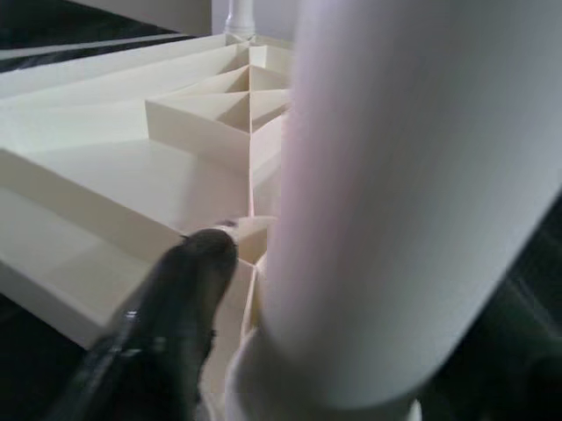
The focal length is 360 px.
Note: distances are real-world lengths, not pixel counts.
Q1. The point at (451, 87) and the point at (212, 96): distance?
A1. Roughly 22.7 cm.

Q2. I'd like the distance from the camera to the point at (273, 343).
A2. I'd estimate 6.9 cm.

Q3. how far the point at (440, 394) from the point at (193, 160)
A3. I'd say 21.4 cm.

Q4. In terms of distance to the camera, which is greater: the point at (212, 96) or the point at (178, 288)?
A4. The point at (212, 96), it's more distant.

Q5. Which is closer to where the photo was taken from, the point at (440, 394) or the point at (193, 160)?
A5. The closer one is the point at (440, 394).

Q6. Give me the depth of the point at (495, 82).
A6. The point at (495, 82) sits about 4.5 cm away.

